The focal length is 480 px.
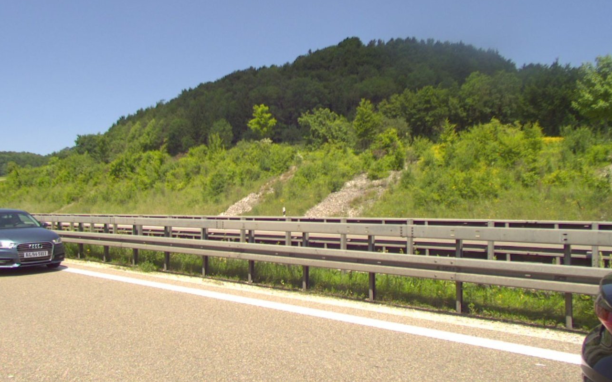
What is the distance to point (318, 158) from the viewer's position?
159 ft

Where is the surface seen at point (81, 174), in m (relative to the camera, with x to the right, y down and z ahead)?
(-34.64, -2.55, 70.47)

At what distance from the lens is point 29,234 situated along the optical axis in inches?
398

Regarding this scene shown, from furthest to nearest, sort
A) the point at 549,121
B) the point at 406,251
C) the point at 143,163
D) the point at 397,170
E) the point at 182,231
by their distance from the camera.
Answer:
the point at 549,121 > the point at 143,163 > the point at 397,170 > the point at 182,231 > the point at 406,251

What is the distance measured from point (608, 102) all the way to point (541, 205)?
10.4m

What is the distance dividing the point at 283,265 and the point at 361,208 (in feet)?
79.6

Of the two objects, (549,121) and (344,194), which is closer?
(344,194)

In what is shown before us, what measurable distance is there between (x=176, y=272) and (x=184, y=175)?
44272 mm

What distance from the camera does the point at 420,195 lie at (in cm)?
3161

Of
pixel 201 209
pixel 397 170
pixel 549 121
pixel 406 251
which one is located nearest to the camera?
pixel 406 251

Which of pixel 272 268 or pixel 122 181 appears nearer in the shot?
pixel 272 268

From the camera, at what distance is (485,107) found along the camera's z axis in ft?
273

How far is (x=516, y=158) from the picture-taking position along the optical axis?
1311 inches

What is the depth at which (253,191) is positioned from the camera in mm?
44590

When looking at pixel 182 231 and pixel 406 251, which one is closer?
pixel 406 251

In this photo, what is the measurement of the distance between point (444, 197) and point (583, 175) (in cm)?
747

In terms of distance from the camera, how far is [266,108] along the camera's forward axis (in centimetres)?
5430

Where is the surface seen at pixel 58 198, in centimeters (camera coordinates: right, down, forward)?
(-3369, 96, 6177)

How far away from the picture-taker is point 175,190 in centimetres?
5223

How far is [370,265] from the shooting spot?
7.20 metres

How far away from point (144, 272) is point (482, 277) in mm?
7132

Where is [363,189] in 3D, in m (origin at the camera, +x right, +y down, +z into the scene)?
(4.45, -0.15, 38.42)

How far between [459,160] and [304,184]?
12.6 metres
